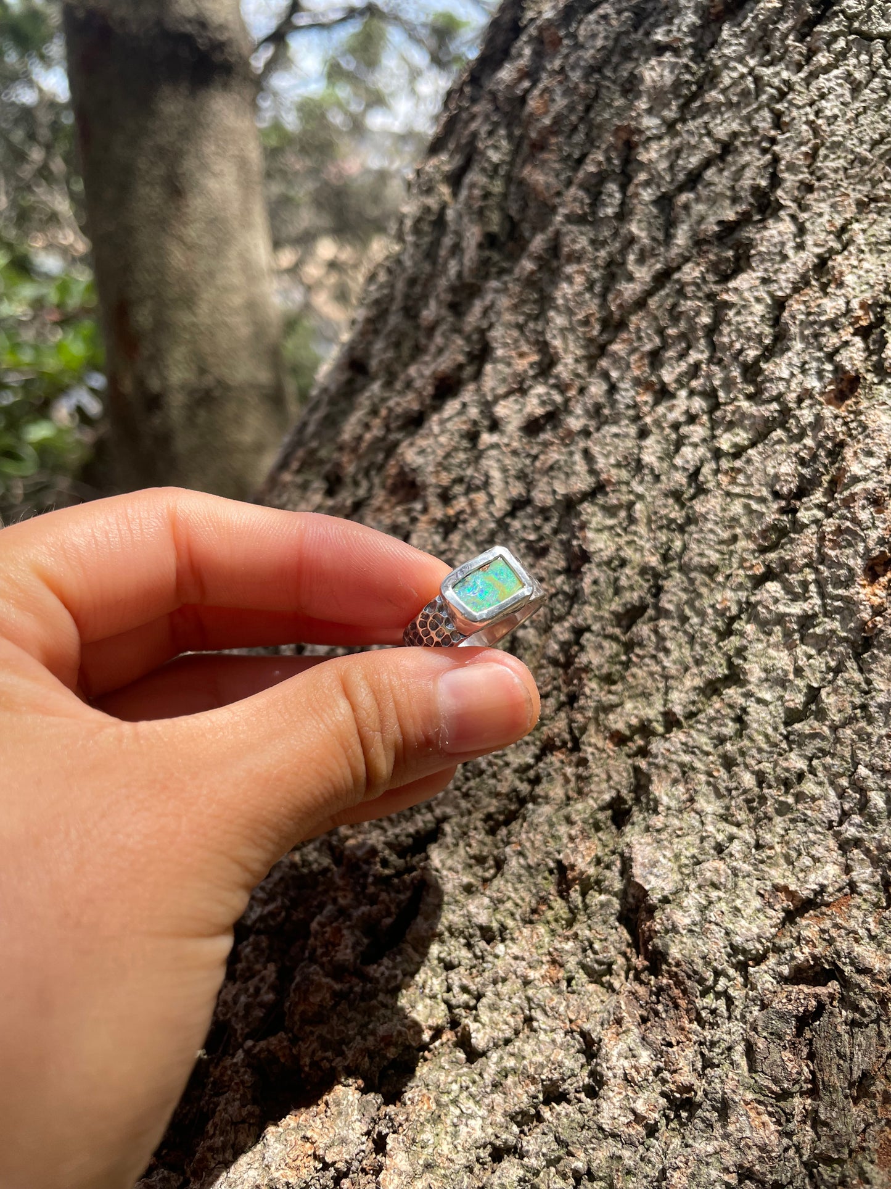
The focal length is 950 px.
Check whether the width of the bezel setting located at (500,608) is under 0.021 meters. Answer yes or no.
yes

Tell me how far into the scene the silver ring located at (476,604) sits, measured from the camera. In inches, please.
5.1

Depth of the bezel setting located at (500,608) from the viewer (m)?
0.130

